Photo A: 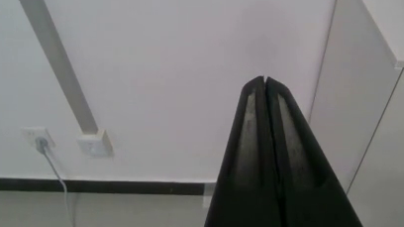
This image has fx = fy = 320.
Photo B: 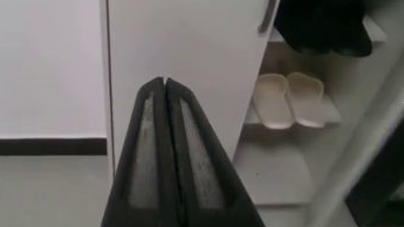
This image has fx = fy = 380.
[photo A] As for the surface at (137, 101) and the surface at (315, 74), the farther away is the surface at (137, 101).
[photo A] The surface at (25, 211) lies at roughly 42.4 inches from the camera.
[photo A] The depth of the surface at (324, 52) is 24.9 inches.
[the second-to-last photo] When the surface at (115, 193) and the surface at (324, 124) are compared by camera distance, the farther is the surface at (115, 193).
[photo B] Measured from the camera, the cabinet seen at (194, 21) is 21.2 inches away.
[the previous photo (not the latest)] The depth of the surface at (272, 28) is 23.8 inches.
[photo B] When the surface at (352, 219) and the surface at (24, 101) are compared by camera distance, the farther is the surface at (352, 219).
